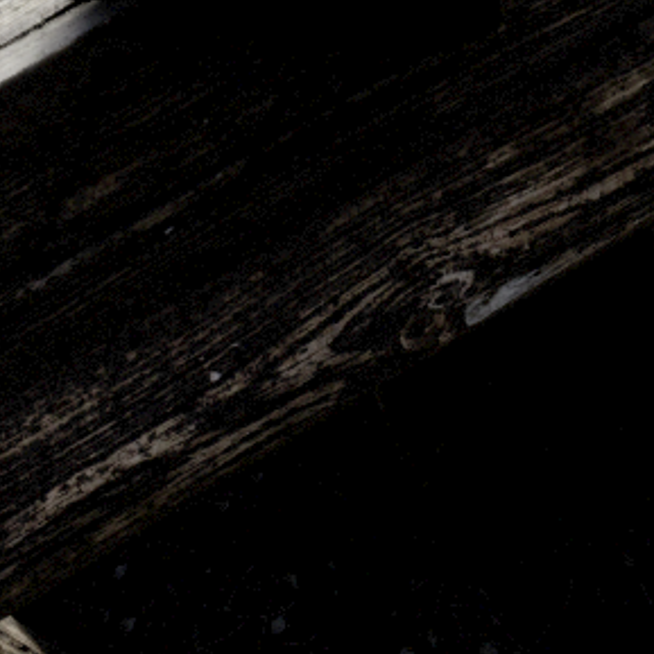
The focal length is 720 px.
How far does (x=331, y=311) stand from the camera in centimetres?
103

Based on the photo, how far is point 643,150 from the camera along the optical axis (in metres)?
1.10

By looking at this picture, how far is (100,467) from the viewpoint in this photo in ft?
3.24

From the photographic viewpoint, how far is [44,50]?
66cm

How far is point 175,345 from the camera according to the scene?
977 millimetres

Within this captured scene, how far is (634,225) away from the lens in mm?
1208

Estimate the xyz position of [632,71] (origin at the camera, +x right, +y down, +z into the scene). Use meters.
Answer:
(0.43, -0.37, 1.07)

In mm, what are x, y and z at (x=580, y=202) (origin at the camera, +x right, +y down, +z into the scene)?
(353, -187, 1099)

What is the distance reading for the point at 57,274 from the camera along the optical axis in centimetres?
83

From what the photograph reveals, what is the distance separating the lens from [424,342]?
1.14m

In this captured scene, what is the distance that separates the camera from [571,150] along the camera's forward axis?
1074mm

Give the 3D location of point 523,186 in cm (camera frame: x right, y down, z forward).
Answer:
(27, -20, 107)
